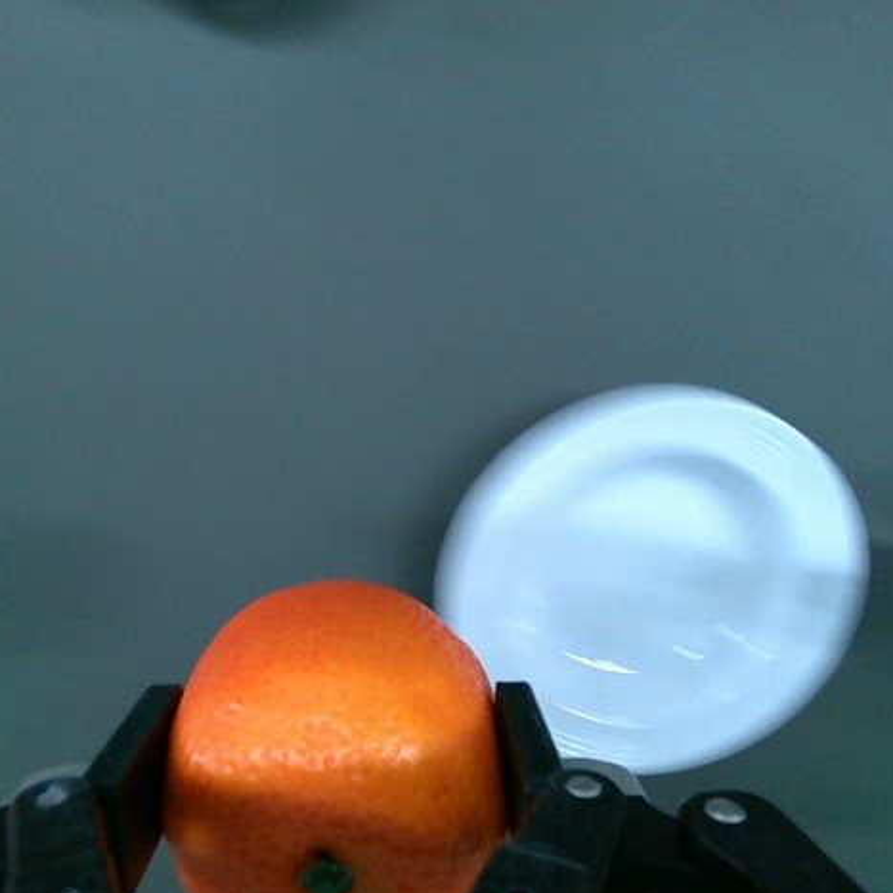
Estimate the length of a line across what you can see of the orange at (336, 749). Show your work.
Physical size ≈ 6.0 cm
Endpoints: (171, 749), (498, 749)
Size in the image = 498 - 171 = 327 px
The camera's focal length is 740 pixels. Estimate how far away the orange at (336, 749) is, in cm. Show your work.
Depth = focal length × physical size / size in the image = 740 × 6.0 / 327 = 13.6 cm
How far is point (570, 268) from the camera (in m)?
0.368
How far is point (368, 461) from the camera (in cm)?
39.1
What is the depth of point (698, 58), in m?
0.343
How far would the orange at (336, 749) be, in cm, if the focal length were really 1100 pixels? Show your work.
Depth = focal length × physical size / size in the image = 1100 × 6.0 / 327 = 20.2 cm
